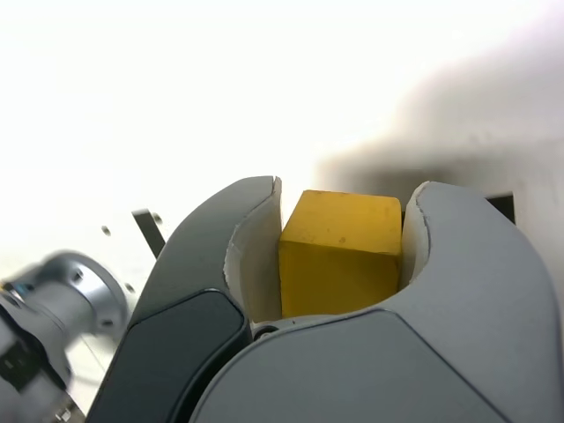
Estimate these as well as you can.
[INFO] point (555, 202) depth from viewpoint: 20.4 centimetres
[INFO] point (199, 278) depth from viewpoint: 7.7 centimetres
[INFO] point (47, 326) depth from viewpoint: 30.5 centimetres
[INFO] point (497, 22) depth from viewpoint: 17.5 centimetres
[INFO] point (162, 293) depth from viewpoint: 7.5 centimetres
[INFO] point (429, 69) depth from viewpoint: 19.3 centimetres
